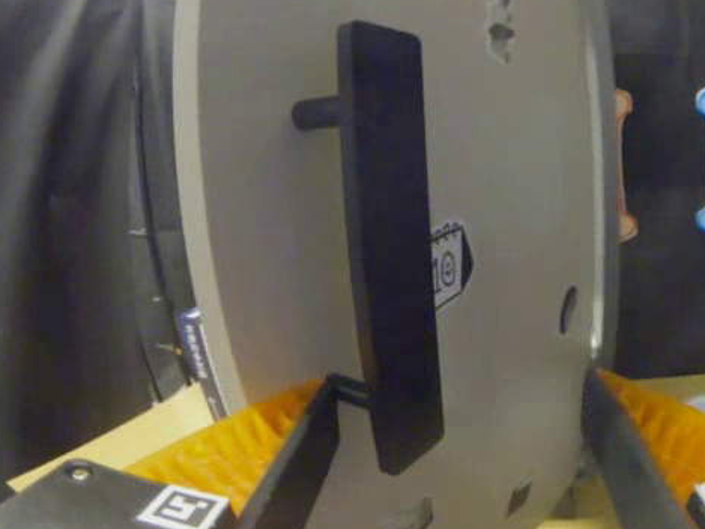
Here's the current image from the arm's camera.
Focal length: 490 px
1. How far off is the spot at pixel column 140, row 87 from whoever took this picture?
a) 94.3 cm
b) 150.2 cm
a)
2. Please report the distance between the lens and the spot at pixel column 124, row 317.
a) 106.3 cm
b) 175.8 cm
a)
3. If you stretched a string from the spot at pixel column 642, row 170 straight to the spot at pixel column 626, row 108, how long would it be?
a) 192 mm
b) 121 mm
b)
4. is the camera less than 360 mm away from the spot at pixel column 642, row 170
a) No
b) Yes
a)
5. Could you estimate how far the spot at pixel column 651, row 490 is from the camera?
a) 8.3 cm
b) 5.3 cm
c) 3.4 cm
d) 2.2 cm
a)
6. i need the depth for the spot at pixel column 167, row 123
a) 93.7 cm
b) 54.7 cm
a)
